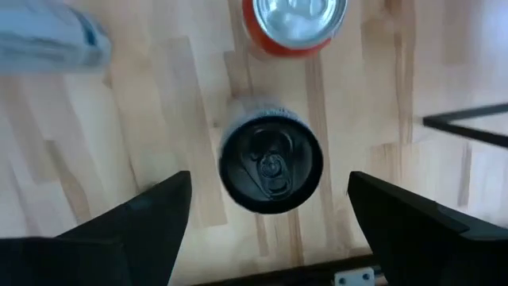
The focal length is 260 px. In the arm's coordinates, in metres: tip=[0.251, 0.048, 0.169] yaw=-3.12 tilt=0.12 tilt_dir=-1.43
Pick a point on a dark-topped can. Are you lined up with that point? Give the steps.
Dark-topped can: pixel (271, 165)
Spot straight below the gripper: (273, 164)
Gap right in the image: about -0.001 m
Gap up in the image: about 0.000 m
Image right, in the arm's axes = (cos(yaw), sin(yaw)) = (cos(-3.12), sin(-3.12)) = (-1.000, -0.022)
Image up, in the arm's axes = (-sin(yaw), cos(yaw)) = (0.022, -1.000)
Move = gap right * image right + gap up * image up = -0.001 * (-1.000, -0.022) + 0.000 * (0.022, -1.000) = (0.001, 0.000) m
New position = tip + move = (0.251, 0.048) + (0.001, 0.000) = (0.252, 0.048) m
Length of the move = sqrt(0.001^2 + 0.000^2) = 0.001 m
Lined up (within 0.02 m)? 0.001 < 0.02, so yes
